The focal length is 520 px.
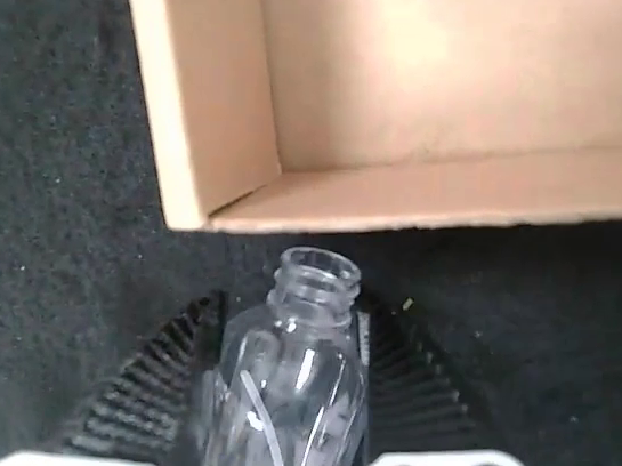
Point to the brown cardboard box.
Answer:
(209,105)

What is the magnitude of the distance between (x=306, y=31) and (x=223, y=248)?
0.061 m

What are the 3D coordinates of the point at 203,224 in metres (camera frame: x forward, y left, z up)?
(0.089, 0.019, 0.001)

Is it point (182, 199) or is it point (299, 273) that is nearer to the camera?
point (182, 199)

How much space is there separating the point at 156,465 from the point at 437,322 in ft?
0.279

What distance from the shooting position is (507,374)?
0.142 meters

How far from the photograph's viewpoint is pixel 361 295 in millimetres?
129

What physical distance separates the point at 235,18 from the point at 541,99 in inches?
2.80

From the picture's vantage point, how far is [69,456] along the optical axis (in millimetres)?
81

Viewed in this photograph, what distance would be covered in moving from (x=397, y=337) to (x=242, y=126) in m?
0.058

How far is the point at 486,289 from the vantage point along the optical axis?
137 millimetres

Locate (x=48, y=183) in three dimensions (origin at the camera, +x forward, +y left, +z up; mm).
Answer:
(148, 76, 14)

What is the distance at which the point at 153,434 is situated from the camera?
87mm

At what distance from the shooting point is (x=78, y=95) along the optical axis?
140 mm

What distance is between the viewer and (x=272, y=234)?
14.2 centimetres

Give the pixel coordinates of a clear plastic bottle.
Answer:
(295, 362)

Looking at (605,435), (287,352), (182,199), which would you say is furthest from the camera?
(605,435)

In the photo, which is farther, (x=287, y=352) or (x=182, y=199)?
(x=287, y=352)

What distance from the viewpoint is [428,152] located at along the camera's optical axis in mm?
128
